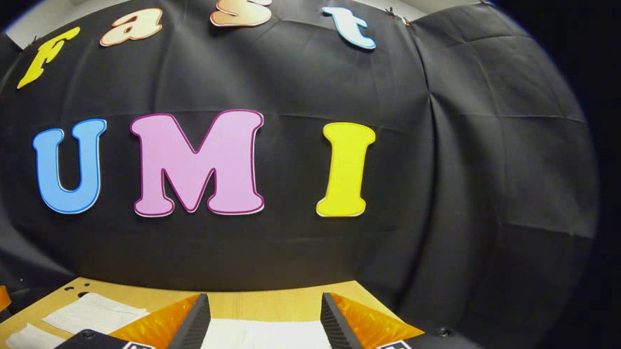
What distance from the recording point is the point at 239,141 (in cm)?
49.9

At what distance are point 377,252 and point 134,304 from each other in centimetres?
78.0

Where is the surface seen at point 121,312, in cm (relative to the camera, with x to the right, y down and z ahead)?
(-45.4, 38.9, 30.2)

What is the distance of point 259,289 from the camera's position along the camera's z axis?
1.884 feet

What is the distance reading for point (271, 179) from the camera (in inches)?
21.21

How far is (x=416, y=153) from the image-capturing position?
717 mm

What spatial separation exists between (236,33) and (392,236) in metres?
0.854

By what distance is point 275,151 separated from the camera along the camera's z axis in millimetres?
536

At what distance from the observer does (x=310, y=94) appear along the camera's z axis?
561 mm

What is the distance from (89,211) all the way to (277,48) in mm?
720

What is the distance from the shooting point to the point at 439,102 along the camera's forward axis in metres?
0.734

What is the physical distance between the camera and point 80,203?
0.354 m

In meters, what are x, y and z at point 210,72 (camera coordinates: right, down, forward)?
(-0.227, -0.294, 0.462)

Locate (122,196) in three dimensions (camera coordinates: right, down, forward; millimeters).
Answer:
(-456, 48, 407)

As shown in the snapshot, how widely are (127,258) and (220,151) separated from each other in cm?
43.6

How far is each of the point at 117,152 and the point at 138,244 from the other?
0.935 ft

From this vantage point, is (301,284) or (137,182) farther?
(301,284)

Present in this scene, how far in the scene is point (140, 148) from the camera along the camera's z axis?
0.414m

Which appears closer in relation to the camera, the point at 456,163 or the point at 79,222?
the point at 79,222

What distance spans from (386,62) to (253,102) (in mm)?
499
